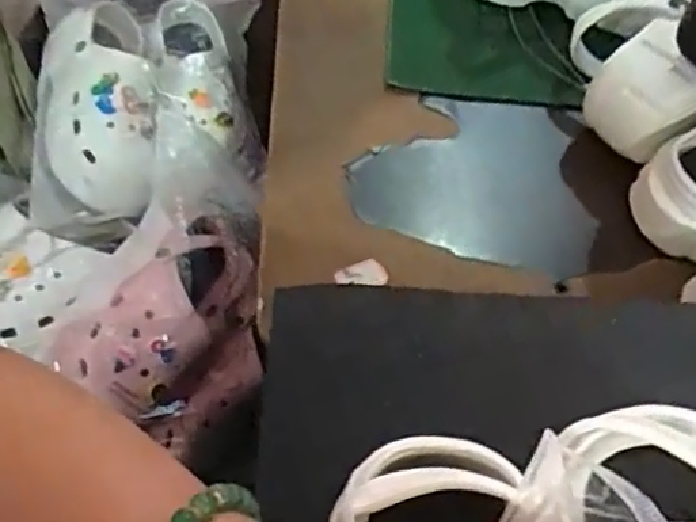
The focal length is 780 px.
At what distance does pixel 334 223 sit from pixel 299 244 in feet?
0.111

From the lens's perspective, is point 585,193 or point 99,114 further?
point 99,114

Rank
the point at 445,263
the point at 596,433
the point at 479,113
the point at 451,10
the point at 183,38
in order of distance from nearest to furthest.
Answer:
the point at 596,433 → the point at 445,263 → the point at 479,113 → the point at 451,10 → the point at 183,38

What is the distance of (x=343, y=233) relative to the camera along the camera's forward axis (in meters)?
0.639

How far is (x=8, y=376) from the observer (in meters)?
0.318

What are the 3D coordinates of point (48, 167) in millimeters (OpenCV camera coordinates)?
(-322, -101, 825)

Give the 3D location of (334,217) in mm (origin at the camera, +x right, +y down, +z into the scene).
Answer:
(-12, -35, 642)

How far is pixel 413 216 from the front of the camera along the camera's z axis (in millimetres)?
646

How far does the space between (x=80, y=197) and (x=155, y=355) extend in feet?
0.698

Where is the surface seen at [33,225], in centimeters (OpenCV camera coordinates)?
(-32.3, -3.6, 78.5)

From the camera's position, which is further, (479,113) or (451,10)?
(451,10)

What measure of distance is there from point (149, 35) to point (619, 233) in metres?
0.577

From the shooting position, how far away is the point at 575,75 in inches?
28.03

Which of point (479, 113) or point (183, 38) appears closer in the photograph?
point (479, 113)

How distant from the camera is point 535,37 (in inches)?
29.35

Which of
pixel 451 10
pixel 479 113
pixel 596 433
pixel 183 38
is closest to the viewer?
pixel 596 433

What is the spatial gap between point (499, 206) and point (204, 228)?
311 mm

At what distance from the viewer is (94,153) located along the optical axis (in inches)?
31.88

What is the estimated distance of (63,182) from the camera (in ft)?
2.693

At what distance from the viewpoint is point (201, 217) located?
80.2cm

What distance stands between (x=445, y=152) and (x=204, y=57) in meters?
0.313

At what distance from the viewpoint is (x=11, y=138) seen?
36.06 inches

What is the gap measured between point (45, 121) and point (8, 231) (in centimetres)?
12.9
